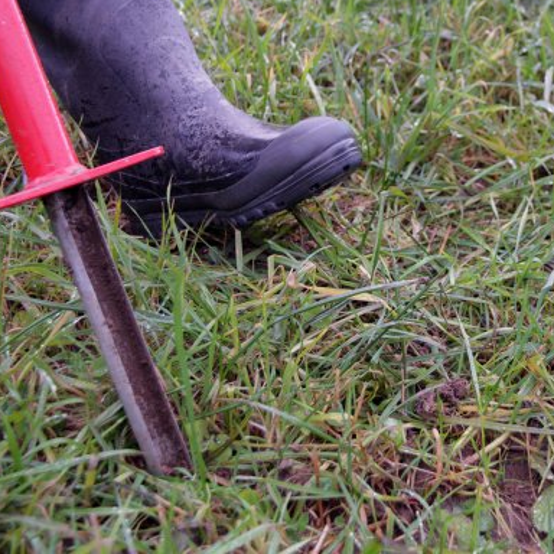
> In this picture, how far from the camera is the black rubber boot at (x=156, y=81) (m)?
1.236 m
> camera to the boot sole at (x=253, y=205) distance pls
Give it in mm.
1221 mm
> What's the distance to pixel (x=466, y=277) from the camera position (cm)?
120.6 cm
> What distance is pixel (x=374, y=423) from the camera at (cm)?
107.5 cm
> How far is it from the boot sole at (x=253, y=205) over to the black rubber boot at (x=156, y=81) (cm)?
15.2 cm
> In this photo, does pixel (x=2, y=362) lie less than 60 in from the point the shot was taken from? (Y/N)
Y
